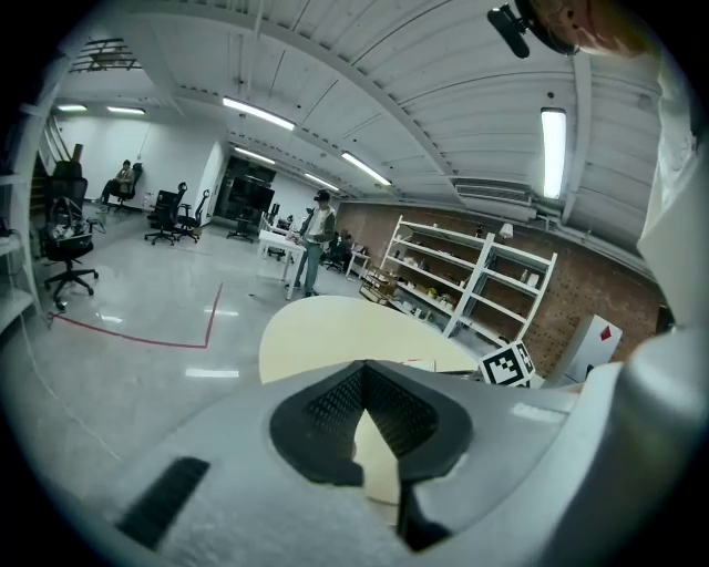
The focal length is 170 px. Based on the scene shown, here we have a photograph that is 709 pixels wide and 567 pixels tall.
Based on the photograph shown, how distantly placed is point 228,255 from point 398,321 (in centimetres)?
361.2

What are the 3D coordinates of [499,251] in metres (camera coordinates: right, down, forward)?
(2.300, -0.577, 2.289)

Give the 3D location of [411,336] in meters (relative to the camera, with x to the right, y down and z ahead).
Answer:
(0.266, 0.260, 0.835)

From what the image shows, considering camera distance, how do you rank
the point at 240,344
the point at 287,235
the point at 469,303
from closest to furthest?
the point at 240,344 < the point at 287,235 < the point at 469,303

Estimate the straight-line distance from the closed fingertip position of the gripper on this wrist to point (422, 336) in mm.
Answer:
881

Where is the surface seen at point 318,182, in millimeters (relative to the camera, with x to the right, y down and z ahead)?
(-1531, -3801, 5404)

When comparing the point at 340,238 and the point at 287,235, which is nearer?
the point at 287,235

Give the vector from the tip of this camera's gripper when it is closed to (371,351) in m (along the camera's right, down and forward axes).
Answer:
(0.033, 0.188, 0.484)

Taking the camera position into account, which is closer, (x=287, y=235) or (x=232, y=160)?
(x=287, y=235)

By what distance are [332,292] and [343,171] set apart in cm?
381.7

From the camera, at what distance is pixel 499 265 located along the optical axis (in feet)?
8.203

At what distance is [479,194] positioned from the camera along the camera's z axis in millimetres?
2285

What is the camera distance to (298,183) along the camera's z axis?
5.275 m

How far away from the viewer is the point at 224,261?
2520 mm

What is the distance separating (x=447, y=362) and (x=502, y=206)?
116.78 inches

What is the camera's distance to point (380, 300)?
3.591 m

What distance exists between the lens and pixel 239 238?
4.520 meters

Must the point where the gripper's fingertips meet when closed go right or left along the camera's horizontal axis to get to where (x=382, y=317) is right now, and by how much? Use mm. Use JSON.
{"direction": "right", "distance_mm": 118}

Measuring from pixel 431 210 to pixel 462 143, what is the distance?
221.1cm

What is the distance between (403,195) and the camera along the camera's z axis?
461.4 centimetres

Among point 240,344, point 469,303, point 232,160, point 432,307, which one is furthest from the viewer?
point 232,160

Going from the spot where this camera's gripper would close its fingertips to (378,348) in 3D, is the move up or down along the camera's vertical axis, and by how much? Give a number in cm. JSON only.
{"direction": "down", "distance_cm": 18.9}

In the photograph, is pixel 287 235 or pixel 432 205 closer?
pixel 287 235

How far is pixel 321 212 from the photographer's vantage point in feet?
7.411

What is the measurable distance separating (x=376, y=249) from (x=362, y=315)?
453.0 cm

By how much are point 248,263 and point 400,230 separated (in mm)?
3804

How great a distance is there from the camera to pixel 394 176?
3.557m
